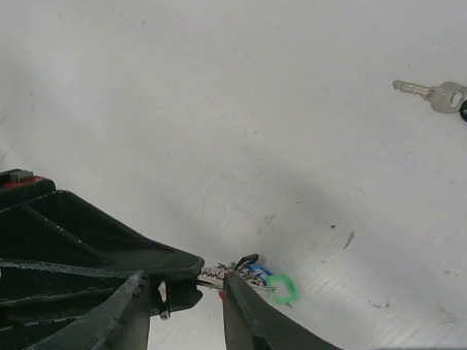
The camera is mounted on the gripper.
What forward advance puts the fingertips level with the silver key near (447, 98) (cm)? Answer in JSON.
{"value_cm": 19.4}
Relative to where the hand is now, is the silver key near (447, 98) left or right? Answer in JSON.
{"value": "right"}
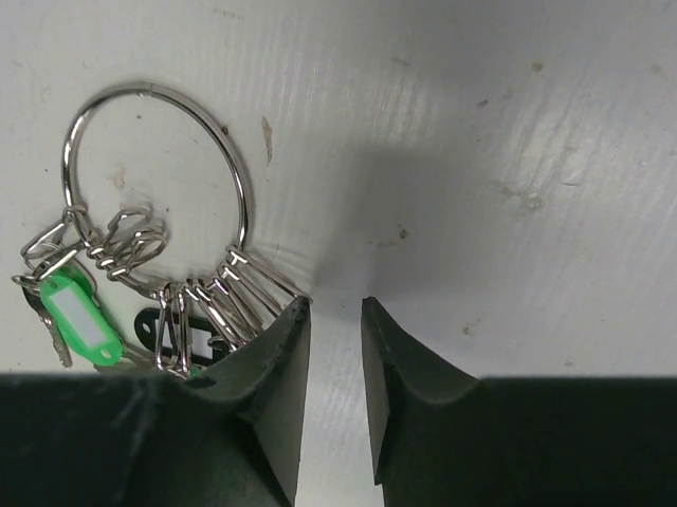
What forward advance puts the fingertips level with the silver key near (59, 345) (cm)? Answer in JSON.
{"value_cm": 1.5}
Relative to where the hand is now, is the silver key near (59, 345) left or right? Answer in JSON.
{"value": "left"}
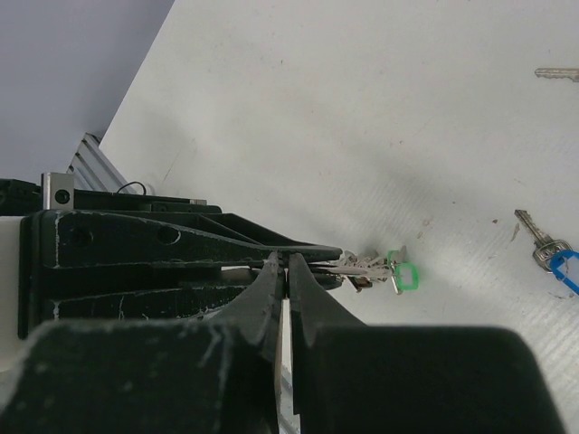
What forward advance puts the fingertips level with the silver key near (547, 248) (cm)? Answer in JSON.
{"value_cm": 7.0}
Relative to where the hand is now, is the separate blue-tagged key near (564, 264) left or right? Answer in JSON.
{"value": "right"}
